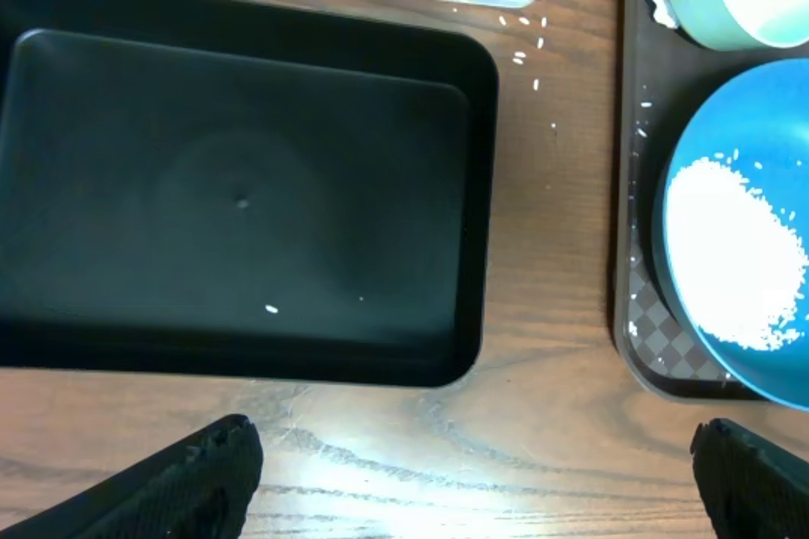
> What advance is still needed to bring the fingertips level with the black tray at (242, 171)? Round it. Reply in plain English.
Only counting the approach direction, the black tray at (242, 171) is forward of the fingertip plane by 0.19 m.
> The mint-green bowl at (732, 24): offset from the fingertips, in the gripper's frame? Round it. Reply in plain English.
In the end effector's own frame, reaching the mint-green bowl at (732, 24) takes a move of 0.14 m right, 0.08 m up and 0.23 m forward.
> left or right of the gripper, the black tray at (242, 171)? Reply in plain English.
In this image, the black tray at (242, 171) sits on the gripper's left.
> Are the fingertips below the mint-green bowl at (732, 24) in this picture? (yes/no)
Yes.
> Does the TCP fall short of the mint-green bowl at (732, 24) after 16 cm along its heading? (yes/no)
yes
